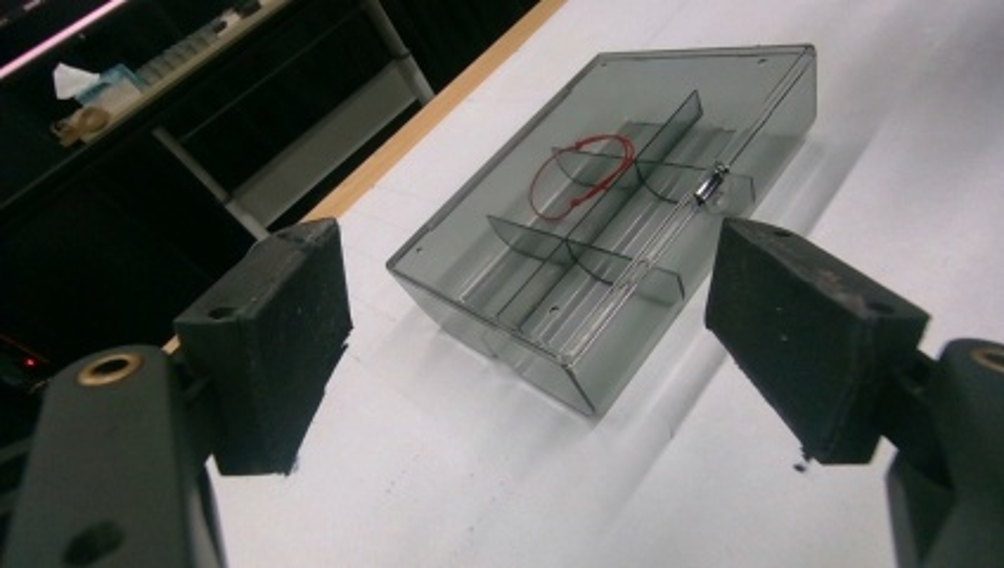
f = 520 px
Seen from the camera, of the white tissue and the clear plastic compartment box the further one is the white tissue.
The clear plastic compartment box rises 4.8 cm from the tabletop.
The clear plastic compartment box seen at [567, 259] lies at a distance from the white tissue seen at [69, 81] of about 126.7 cm.
